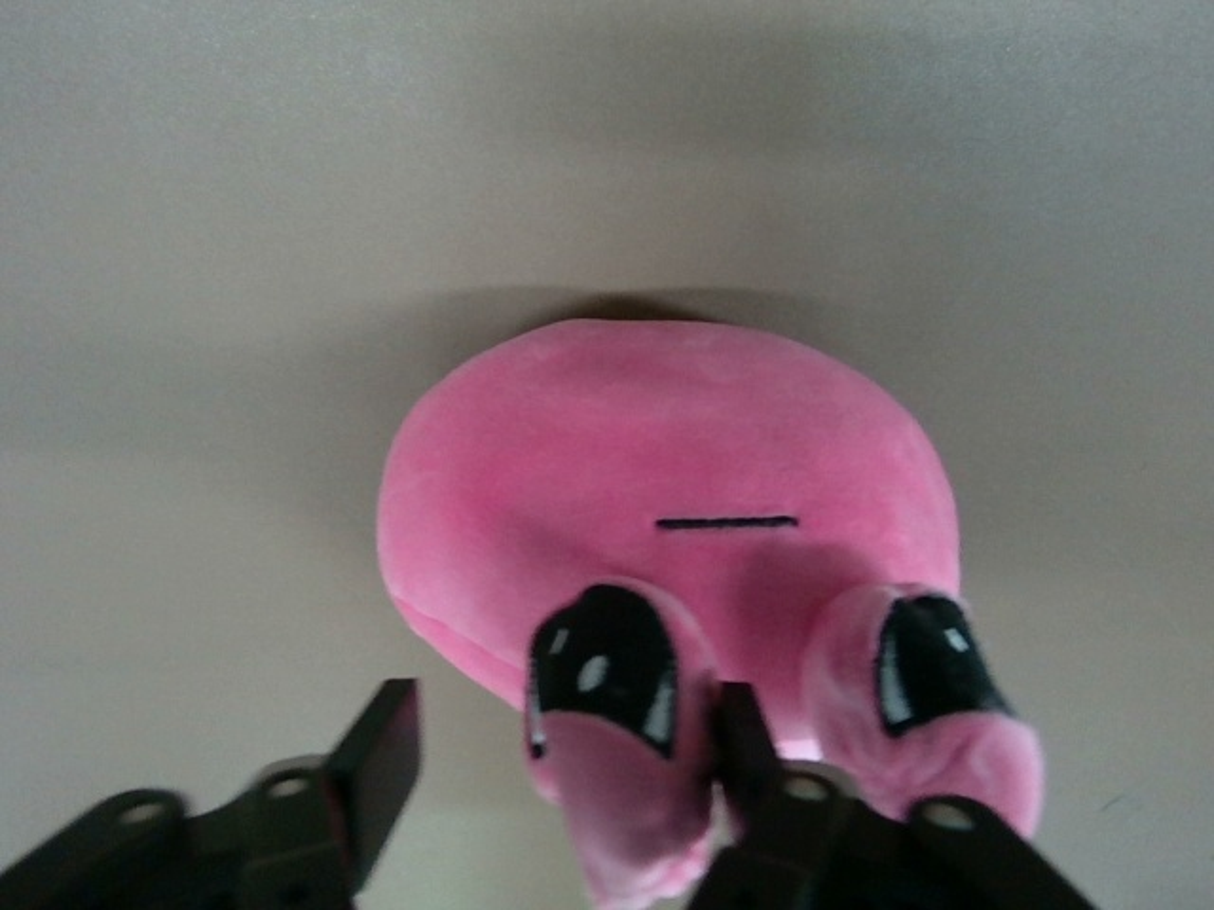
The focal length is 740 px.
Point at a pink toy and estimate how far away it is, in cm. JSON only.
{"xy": [638, 512], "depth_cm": 18.4}
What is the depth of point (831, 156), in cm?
26.1
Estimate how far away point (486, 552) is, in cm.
19.3
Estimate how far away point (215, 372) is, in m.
0.280
